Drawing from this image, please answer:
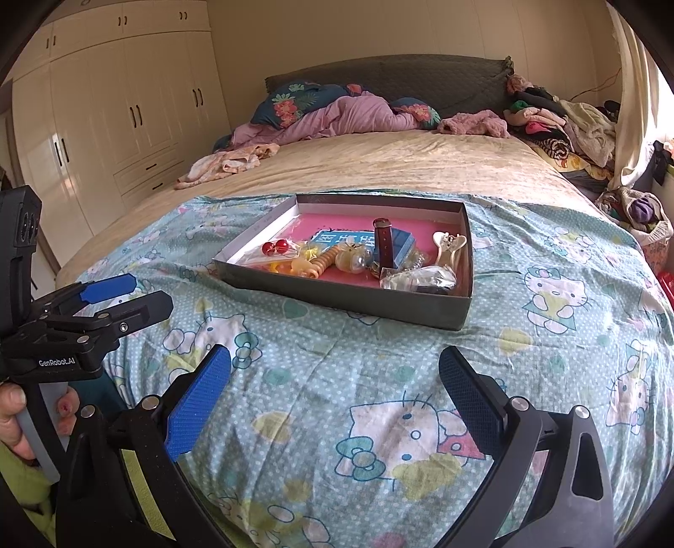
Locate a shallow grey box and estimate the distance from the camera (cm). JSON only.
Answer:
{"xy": [337, 295], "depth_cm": 24.9}

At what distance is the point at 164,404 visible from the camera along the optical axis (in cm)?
6.4

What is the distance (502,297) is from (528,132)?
5.168 ft

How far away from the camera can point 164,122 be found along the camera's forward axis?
1.735 m

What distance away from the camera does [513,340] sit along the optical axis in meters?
0.190

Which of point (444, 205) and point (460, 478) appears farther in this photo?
point (444, 205)

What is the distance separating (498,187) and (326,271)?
488 mm

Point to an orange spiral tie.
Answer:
[324,261]

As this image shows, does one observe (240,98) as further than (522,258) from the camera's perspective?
Yes

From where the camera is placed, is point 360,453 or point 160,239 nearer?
point 360,453

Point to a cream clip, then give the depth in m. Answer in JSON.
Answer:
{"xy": [449, 245], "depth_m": 0.268}

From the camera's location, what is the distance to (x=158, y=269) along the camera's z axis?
0.381 meters

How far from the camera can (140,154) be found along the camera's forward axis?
1.611 metres

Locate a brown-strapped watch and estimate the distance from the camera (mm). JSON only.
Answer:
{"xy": [384, 245], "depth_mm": 249}

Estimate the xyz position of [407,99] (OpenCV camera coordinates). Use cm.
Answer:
(44.7, -108.9, 127.6)

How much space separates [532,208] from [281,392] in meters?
0.521

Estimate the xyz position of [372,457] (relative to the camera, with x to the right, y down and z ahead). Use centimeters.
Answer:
(2.7, 12.8, 14.9)

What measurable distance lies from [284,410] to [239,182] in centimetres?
81.7

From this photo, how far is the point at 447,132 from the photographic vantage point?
1145 millimetres

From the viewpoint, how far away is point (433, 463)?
5.30 inches

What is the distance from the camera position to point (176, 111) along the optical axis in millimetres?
1810

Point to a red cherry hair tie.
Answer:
(275, 248)
